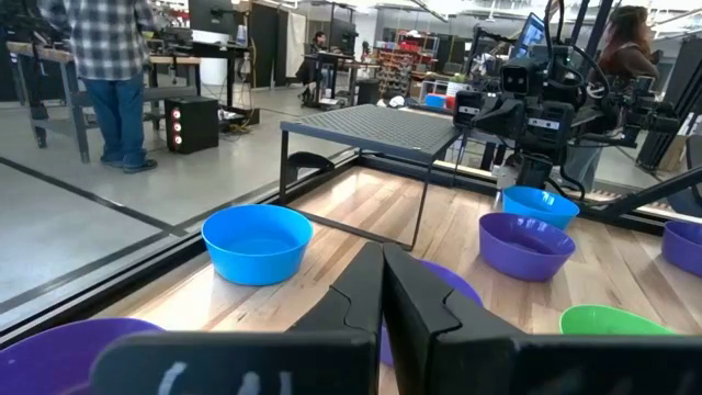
Aligning the TCP with the green bowl at x=586, y=318 requires a shift to the right.
The lateral offset of the blue bowl at x=257, y=235 from the gripper fingertips is 12.8 centimeters left.
In the gripper's forward direction, the gap from the tips to the purple bowl at x=524, y=261 measures 26.9 centimeters.
To grasp the purple bowl at x=524, y=261, the jaws have to slide right.
Along where the gripper points, the separation between its tips and the blue bowl at x=257, y=235 is 29.5 centimeters.
The along-axis distance from the fingertips to the green bowl at x=586, y=318 works out to 16.6 centimeters.
